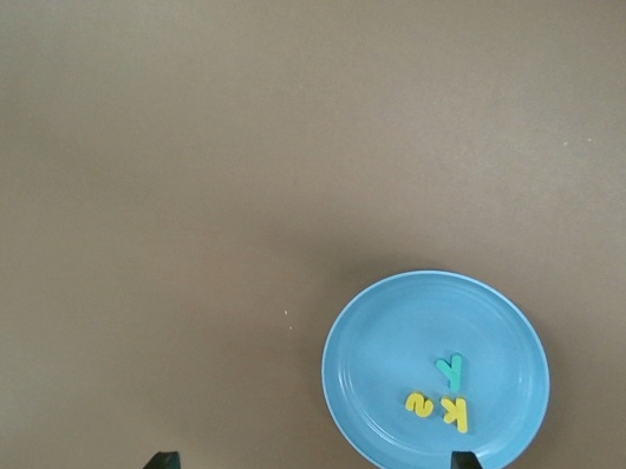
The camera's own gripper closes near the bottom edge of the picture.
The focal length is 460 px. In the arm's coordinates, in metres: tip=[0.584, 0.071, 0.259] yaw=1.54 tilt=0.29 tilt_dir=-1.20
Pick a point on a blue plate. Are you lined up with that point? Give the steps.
Blue plate: at (417, 319)
Going straight down, the gripper lands at: (410, 301)
Error right in the picture ≈ 0.006 m
Error up in the picture ≈ -0.017 m
Picture right, in the arm's axes = (cos(yaw), sin(yaw)) = (cos(1.54), sin(1.54)) = (0.031, 1.000)
Picture up, in the arm's axes = (-sin(yaw), cos(yaw)) = (-1.000, 0.031)
Move = error right * picture right + error up * picture up = 0.006 * (0.031, 1.000) + (-0.017) * (-1.000, 0.031) = (0.017, 0.005) m
Target = tip + move = (0.584, 0.071) + (0.017, 0.005) = (0.601, 0.076) m
Length of the move = sqrt(0.017^2 + 0.005^2) = 0.018 m
Lined up (within 0.02 m)? 0.018 < 0.02, so yes
